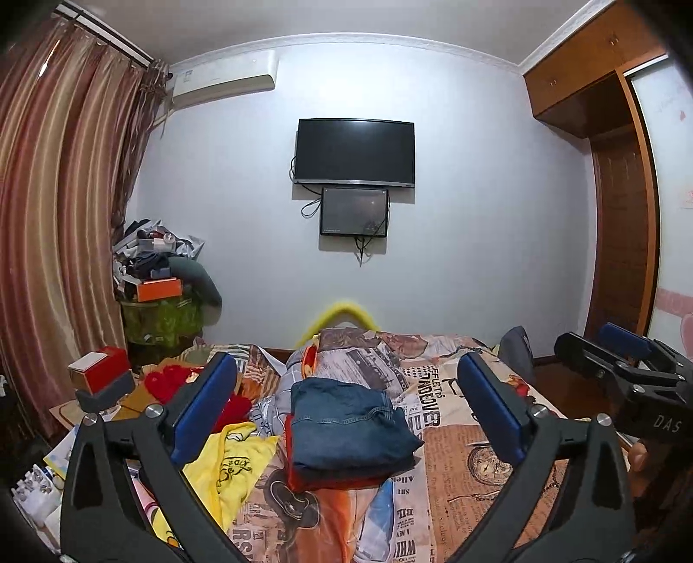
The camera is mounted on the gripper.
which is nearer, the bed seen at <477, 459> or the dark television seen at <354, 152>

the bed

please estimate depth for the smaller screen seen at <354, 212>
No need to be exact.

roughly 155 cm

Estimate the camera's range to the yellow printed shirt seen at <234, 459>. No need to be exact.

roughly 40 cm

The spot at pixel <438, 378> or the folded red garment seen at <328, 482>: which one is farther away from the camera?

the spot at pixel <438, 378>

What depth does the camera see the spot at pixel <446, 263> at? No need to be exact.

roughly 167 cm

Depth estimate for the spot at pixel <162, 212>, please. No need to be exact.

roughly 162 cm

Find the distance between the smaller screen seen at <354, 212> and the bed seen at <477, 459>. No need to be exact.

roughly 140 cm

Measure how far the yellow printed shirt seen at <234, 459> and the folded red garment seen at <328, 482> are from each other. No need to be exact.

roughly 19 cm

